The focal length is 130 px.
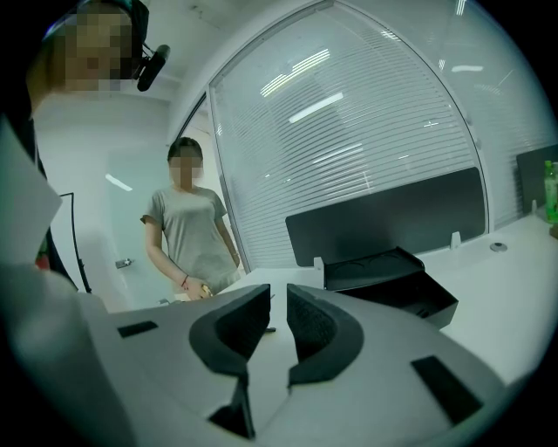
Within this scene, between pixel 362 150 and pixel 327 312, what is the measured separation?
1.741 ft

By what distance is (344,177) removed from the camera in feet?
1.48

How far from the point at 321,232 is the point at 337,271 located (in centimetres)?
18.4

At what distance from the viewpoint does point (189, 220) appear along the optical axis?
597 mm

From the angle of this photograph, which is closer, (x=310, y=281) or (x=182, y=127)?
(x=310, y=281)

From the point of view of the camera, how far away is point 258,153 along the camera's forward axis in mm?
637

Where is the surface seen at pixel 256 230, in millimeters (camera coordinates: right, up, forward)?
(-124, -56, 723)

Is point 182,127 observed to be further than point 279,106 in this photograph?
Yes

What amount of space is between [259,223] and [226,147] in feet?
1.80

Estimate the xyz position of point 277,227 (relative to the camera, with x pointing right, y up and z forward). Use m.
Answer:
(-0.007, -0.032, 0.643)

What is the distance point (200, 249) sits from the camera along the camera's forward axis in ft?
2.02

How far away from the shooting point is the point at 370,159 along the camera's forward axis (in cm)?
38.8

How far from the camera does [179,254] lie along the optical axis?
22.07 inches

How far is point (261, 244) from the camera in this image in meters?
0.72

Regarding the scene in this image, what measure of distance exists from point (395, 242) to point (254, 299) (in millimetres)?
498

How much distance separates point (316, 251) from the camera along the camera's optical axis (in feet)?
1.71

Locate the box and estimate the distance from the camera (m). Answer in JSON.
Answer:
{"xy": [392, 280], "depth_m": 0.217}

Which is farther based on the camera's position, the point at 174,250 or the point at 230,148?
the point at 230,148
